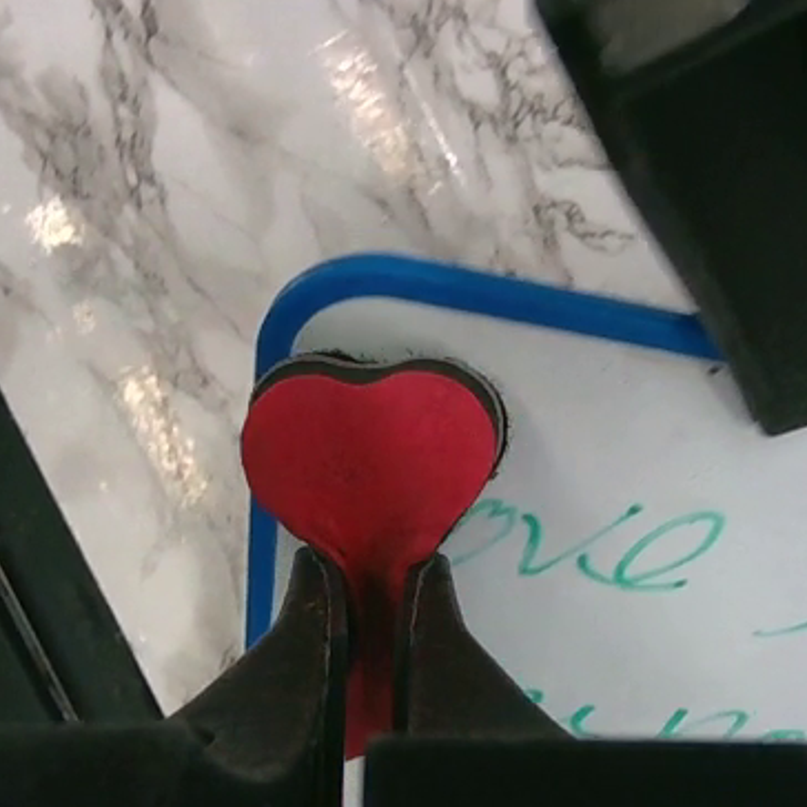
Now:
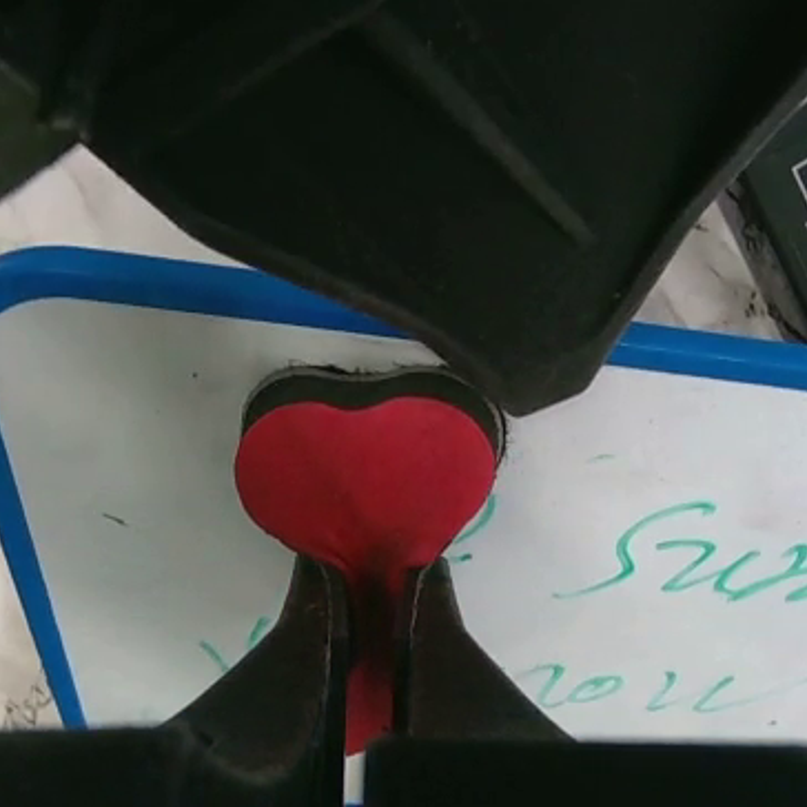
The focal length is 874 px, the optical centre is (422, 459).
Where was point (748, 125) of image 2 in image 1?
moved
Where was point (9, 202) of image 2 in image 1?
[254, 240]
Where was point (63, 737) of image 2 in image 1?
on the gripper
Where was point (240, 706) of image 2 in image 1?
on the gripper
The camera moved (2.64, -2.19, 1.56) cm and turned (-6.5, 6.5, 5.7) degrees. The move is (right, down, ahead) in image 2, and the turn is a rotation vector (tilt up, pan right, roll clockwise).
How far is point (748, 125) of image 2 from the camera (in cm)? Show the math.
Match in image 1: it moved, so can't triangulate
Estimated depth ≈ 8.0 cm
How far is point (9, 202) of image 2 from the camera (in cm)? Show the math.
Match in image 1: (254, 240)
Lens distortion: small
Corrected for the turn = (254, 240) rotated by (6.5, -6.5, -5.7) degrees = (113, 147)
Parallax in x = 113 − 9 = 104 px
Pixels from centre = 113 − 422 = -309 px
Depth = (focal length × move right − pixels from centre × move ahead) ÷ parallax = (874 × 2.64 − (-309) × 1.56) ÷ 104 = (2307.36 − (-482.04)) ÷ 104 = 2789.4 ÷ 104 = 26.8 cm
